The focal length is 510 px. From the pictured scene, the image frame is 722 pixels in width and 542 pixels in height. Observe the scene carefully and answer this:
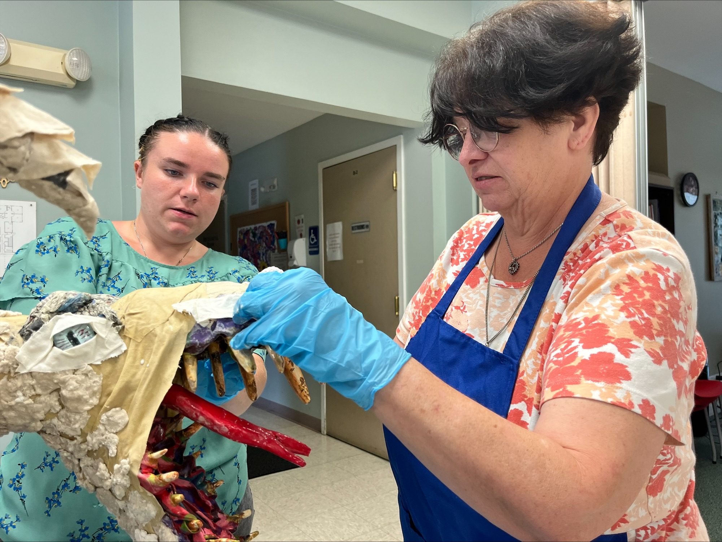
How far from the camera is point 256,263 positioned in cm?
516

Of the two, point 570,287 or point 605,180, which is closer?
point 570,287

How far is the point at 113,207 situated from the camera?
81.5 inches

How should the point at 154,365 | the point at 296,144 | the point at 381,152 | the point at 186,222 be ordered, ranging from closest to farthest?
the point at 154,365 → the point at 186,222 → the point at 381,152 → the point at 296,144

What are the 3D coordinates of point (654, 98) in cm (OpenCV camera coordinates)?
(145, -85, 251)

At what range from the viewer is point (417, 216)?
346cm

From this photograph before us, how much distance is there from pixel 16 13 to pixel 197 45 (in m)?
0.72

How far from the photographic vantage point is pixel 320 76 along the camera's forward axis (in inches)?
110

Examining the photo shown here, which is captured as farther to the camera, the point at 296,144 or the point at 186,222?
the point at 296,144

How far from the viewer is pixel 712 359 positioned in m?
2.20

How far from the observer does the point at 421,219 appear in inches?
135

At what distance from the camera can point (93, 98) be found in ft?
6.66

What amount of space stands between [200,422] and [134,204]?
156 centimetres

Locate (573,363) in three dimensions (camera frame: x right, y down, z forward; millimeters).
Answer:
(279, 122, 667)

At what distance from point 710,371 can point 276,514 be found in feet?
7.58

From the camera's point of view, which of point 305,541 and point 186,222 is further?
point 305,541

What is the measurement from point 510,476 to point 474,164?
51 centimetres

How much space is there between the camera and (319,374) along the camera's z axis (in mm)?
699

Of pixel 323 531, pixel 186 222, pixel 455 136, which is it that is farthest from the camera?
pixel 323 531

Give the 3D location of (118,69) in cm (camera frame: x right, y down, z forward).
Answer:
(-100, -83, 209)

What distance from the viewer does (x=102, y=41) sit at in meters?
2.07

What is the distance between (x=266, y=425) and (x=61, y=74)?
343 centimetres

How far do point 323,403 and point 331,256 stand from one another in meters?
1.25
